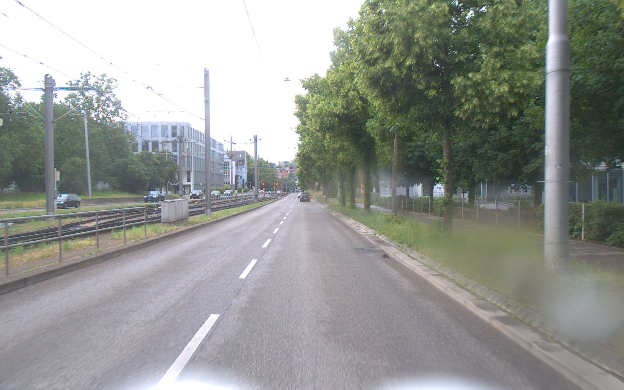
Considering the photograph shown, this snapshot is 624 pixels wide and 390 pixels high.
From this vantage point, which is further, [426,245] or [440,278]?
[426,245]

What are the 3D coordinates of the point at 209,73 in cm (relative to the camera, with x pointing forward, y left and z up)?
(3055, 573, 649)

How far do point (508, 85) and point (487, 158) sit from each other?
41.2 feet

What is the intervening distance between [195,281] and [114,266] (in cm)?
269

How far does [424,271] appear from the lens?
34.0 ft

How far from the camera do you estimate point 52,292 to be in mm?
8377

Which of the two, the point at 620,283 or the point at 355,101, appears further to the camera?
the point at 355,101

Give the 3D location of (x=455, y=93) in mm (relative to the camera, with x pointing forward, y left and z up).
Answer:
(13282, -3511, 2373)

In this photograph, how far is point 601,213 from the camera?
16.0 meters

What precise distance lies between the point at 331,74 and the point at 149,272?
71.9 ft

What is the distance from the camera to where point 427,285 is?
30.5 feet

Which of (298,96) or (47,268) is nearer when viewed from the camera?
(47,268)

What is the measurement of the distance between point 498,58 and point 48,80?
26.6 metres

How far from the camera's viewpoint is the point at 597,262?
1129 centimetres

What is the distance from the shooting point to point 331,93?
3183cm

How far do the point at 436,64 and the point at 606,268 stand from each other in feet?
20.6

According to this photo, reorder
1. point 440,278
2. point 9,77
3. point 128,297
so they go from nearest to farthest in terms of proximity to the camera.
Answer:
1. point 128,297
2. point 440,278
3. point 9,77

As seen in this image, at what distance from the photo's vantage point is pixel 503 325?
6.33 metres

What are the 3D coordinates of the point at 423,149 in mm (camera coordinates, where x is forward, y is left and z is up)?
(40220, -8262, 3244)

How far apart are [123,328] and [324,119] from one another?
24.0 metres

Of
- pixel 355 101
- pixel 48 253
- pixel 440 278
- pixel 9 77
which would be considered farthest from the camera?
pixel 9 77

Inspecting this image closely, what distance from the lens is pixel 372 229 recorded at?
815 inches

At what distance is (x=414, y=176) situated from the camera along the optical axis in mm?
42805
